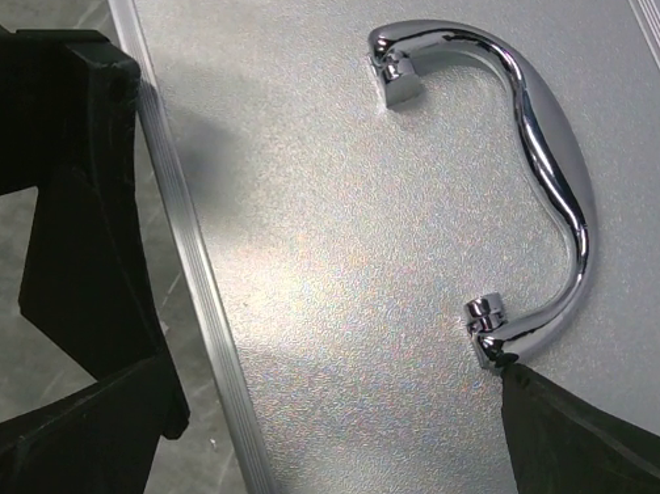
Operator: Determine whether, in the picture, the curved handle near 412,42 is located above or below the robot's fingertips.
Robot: above
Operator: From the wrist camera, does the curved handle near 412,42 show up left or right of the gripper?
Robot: right
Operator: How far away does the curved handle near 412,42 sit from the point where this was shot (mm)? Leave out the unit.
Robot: 160
